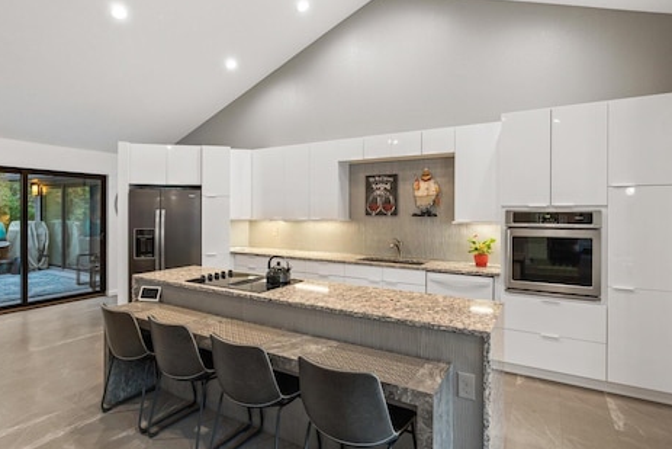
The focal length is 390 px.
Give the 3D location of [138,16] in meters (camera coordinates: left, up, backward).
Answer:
(2.07, 2.17, -3.95)

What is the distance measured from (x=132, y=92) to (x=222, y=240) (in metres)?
2.28

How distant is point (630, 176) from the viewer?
127 inches

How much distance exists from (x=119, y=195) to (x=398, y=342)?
458 cm

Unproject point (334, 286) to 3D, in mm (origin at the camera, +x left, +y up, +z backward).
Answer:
(23, -446, -2822)

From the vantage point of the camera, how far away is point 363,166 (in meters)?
5.03

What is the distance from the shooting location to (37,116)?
4731mm

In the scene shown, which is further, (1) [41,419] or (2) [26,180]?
(2) [26,180]

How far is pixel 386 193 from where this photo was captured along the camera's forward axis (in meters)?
4.88

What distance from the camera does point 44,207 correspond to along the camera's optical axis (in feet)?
18.3

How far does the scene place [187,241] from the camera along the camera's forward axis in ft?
17.4

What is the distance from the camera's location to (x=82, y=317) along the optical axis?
5050mm

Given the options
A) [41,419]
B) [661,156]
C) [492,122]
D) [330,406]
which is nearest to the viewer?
[330,406]

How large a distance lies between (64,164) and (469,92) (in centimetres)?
572

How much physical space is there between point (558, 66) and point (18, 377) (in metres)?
5.77

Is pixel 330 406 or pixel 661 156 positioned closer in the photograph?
pixel 330 406

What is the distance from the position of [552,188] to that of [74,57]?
195 inches

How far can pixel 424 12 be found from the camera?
4.65m

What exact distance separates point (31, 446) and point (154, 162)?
12.4ft

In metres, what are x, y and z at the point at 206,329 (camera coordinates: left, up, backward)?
(0.84, -0.67, -2.46)

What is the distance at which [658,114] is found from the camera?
3.14 metres

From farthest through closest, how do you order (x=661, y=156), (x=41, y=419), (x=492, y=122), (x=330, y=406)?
(x=492, y=122), (x=661, y=156), (x=41, y=419), (x=330, y=406)

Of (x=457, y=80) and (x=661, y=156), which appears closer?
(x=661, y=156)
